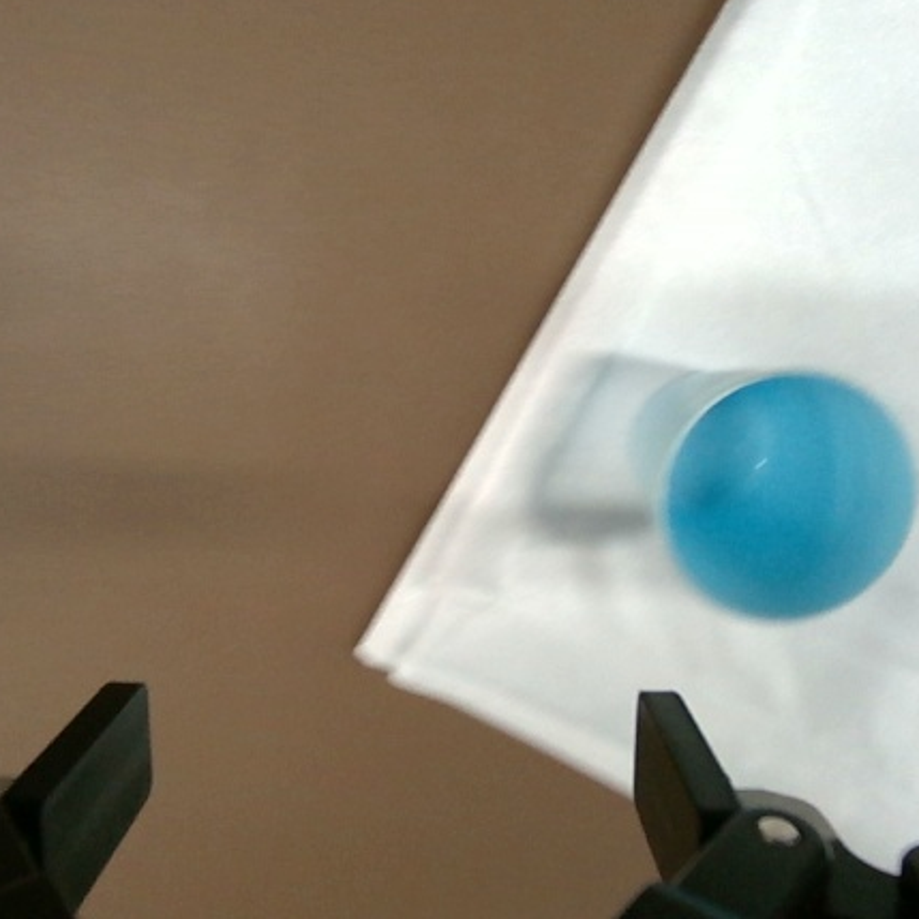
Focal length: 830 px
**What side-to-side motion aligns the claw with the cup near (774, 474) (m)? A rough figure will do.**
0.13 metres to the right

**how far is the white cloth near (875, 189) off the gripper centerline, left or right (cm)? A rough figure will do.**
17 centimetres to the right

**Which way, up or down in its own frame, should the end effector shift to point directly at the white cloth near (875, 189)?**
Up

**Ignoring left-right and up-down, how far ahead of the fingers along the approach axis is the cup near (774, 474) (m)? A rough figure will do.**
0.14 metres

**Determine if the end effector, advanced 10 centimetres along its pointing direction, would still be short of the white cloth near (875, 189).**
Yes

